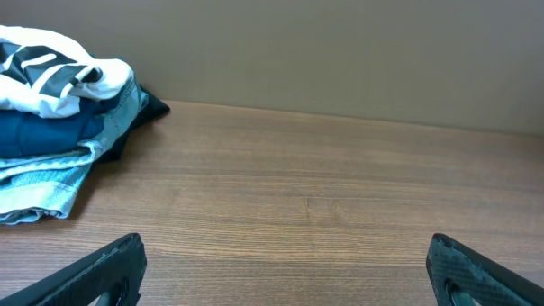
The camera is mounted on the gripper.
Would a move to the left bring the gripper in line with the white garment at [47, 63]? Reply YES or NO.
YES
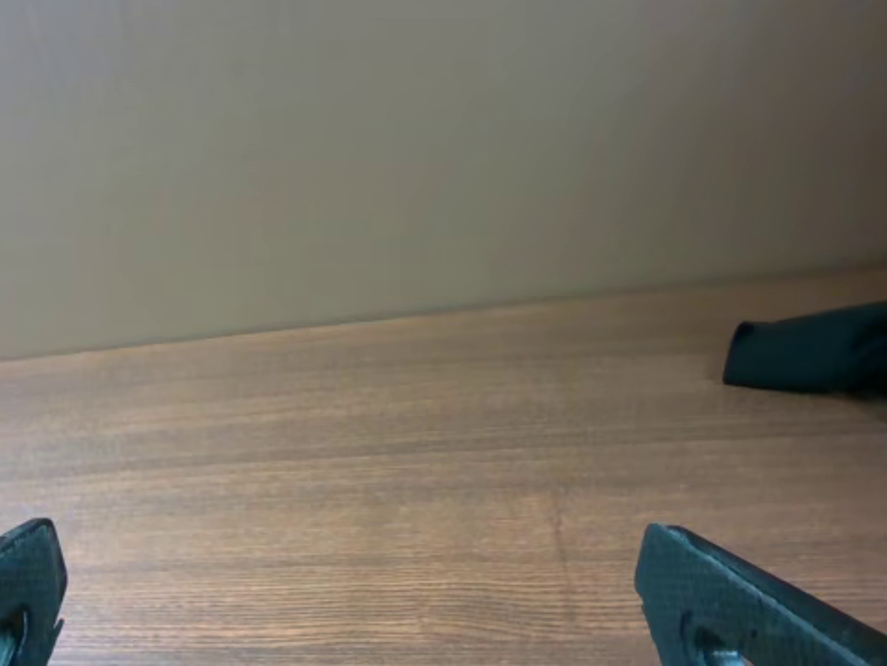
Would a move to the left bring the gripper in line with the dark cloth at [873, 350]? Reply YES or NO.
NO
